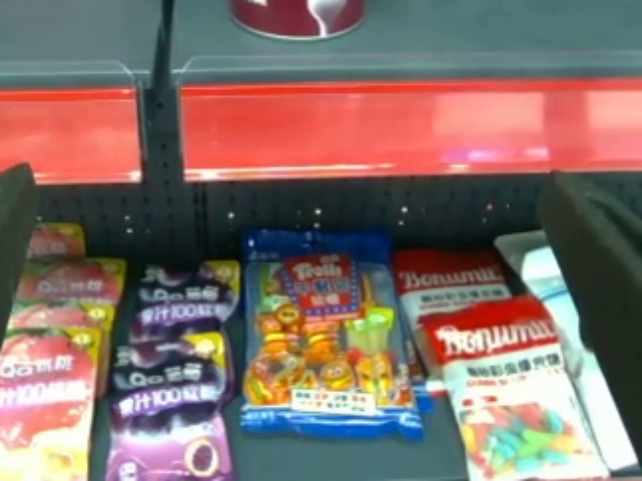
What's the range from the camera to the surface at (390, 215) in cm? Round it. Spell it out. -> Seventy-four centimetres
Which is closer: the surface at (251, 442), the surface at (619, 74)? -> The surface at (619, 74)
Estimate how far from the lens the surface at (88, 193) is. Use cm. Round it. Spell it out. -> Sixty-five centimetres
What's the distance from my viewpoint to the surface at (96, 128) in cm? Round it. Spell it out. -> Twenty-five centimetres
